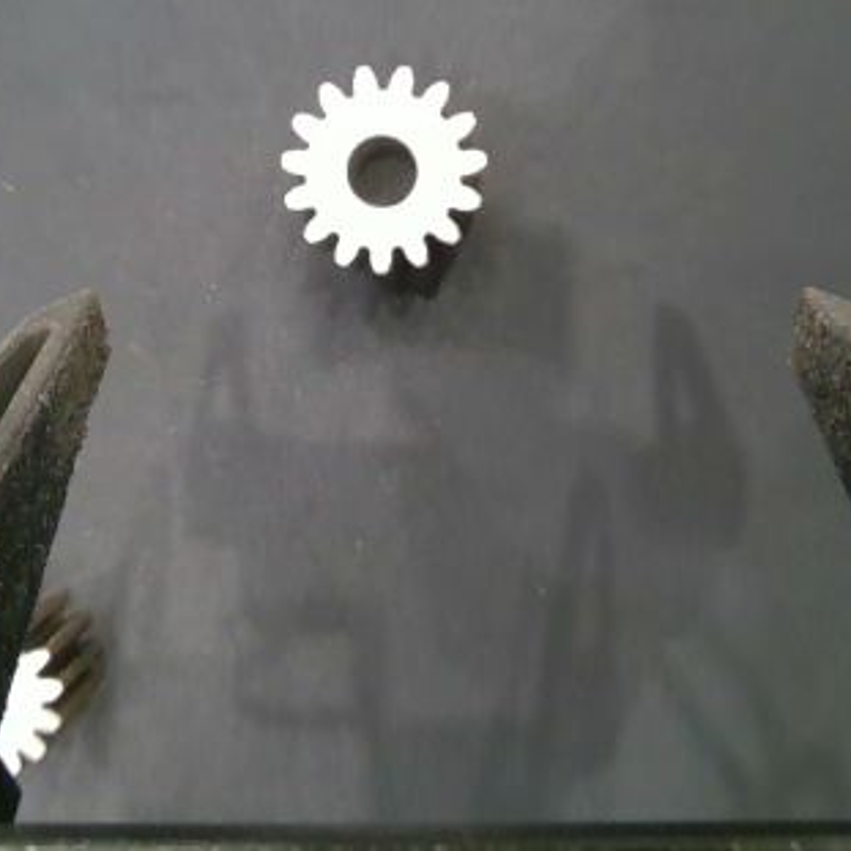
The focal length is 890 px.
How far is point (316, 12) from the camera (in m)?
0.208
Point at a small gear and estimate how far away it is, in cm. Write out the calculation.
Position in the image: (381, 113)
Edges: (288, 171), (480, 171)
Size in pixels = 480 - 288 = 192 px
Physical size: about 4.0 cm
Depth = focal length * physical size / size in pixels = 890 * 4.0 / 192 = 18.5 cm
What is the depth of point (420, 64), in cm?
20.7
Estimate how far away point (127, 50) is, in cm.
21.3
